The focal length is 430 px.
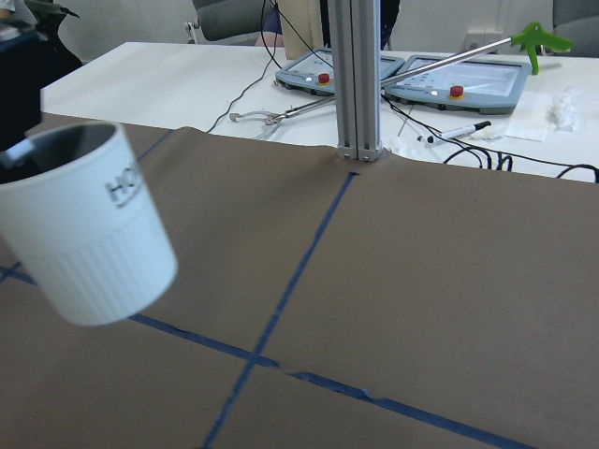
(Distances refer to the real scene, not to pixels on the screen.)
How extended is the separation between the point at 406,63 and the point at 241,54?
565mm

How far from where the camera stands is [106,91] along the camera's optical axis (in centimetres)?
132.2

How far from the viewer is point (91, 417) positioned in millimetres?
431

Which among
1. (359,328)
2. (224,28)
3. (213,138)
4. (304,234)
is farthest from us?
(224,28)

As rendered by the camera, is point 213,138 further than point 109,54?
No

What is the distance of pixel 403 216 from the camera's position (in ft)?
1.94

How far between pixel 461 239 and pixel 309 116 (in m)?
0.59

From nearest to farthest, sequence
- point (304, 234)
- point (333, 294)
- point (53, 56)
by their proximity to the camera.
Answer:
1. point (53, 56)
2. point (333, 294)
3. point (304, 234)

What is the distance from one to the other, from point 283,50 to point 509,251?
107.6cm

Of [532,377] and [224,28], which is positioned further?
[224,28]

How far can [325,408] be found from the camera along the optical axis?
40.8cm

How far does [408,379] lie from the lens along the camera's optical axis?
0.42 m

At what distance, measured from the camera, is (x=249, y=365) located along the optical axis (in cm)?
45.3

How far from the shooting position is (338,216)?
0.61 metres

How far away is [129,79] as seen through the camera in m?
1.37

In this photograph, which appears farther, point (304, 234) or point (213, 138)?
point (213, 138)

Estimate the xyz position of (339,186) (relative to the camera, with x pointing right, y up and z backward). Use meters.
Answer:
(0.059, 0.055, -0.659)

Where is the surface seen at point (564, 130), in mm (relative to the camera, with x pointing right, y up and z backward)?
(530, 186, -866)

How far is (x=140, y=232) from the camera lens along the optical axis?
0.28 m

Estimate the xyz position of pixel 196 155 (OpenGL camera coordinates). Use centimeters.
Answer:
(-18.9, 12.1, -78.2)

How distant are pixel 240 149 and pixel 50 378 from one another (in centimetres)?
46.1

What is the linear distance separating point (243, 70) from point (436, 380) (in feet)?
3.69

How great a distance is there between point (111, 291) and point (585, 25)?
73.08 inches
